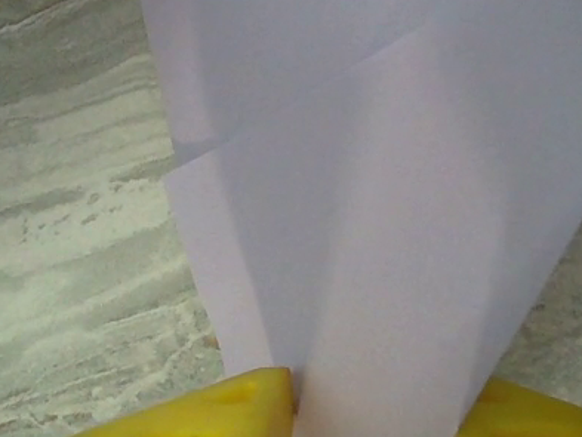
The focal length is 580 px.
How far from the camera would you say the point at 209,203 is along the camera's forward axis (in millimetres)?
113

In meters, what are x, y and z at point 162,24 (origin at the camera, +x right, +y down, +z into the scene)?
(-0.025, -0.038, 0.114)

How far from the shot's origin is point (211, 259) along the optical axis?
4.46 inches

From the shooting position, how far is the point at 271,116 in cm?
10.7

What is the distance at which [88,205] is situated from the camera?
11.8cm

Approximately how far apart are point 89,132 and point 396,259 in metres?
0.07

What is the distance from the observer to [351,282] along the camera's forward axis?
0.300 ft

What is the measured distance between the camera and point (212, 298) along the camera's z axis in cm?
11.4

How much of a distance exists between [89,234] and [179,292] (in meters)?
0.02

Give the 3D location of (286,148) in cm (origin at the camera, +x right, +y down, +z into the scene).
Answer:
(-0.1, -1.3, 10.5)

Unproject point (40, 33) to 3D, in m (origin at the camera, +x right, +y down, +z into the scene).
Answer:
(-0.050, -0.037, 0.118)

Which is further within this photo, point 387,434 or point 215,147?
point 215,147

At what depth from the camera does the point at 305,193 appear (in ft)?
0.33

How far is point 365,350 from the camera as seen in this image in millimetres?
88

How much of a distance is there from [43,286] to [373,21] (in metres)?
0.08

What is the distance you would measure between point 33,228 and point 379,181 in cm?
7.1

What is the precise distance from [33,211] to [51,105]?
2.1 cm

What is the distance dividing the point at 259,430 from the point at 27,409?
0.228 feet

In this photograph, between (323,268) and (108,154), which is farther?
(108,154)

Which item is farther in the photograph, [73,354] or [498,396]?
[73,354]

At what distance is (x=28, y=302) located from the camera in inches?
4.75
